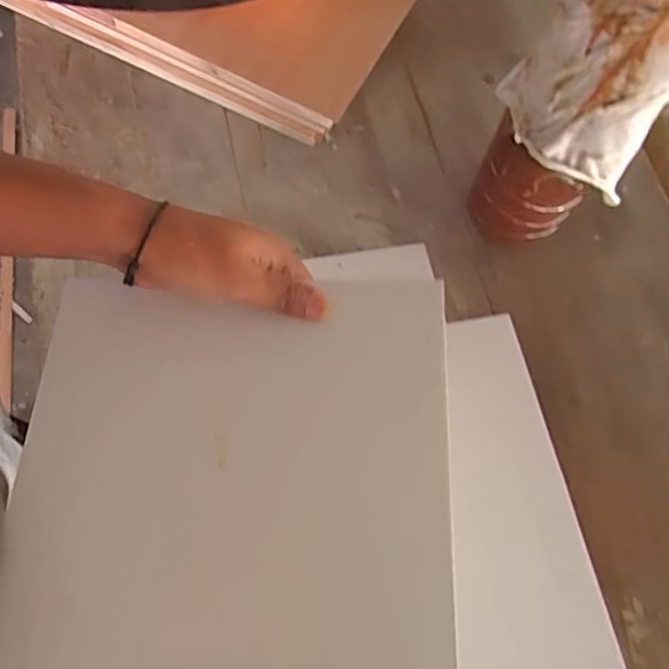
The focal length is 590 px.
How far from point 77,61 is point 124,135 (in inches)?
4.19

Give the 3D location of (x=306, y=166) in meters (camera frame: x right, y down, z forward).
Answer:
(-0.028, -0.165, 0.567)

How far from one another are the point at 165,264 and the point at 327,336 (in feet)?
0.361

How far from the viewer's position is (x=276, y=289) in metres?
0.334

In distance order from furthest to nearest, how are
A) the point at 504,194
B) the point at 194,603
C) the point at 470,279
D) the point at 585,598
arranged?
the point at 470,279
the point at 504,194
the point at 585,598
the point at 194,603

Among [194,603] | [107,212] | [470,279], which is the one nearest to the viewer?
[107,212]

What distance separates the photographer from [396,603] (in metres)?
0.358

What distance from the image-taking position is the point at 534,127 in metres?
0.394

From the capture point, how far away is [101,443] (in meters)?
0.368

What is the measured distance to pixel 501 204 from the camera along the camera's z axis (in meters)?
0.491

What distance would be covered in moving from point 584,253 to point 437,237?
13.6cm

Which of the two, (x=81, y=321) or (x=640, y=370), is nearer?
(x=81, y=321)

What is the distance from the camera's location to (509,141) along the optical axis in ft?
1.394

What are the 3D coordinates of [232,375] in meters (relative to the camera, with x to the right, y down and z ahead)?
(-0.066, 0.026, 0.381)

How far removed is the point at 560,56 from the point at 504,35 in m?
0.327

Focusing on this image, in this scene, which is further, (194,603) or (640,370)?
(640,370)

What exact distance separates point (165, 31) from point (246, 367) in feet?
1.090

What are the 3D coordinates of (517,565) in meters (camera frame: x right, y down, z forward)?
(0.131, 0.165, 0.435)

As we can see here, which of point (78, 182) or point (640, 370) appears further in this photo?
point (640, 370)

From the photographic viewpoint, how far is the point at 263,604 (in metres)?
0.362

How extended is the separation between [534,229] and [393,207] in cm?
13.2

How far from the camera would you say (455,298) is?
21.35 inches

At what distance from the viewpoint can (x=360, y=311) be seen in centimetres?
36.2
